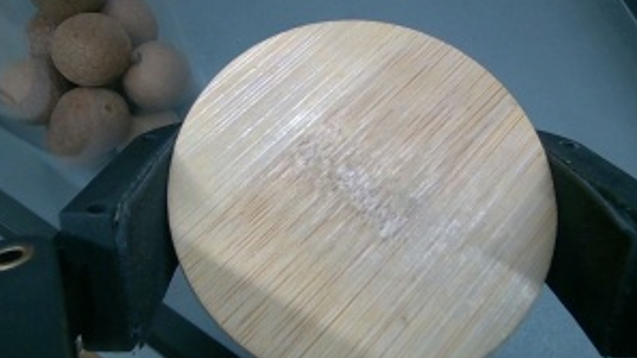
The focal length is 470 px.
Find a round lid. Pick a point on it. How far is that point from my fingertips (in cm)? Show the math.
Where the fingertips would meet: pixel (346, 149), depth ≈ 11.2 cm
Round lid: pixel (361, 204), depth ≈ 6.9 cm
Forward = object depth − fingertip depth = 6.9 − 11.2 = -4.3 cm
Right of the fingertips ≈ -0.1 cm
Down from the fingertips ≈ 0.6 cm
Straight-line distance = √(forward² + right² + down²) = √((-4.3)² + (-0.1)² + 0.6²) = 4.3 cm
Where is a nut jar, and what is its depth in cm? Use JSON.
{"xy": [71, 58], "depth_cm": 10.2}
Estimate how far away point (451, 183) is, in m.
0.071
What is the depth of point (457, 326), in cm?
6.2
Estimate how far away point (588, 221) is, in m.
0.069
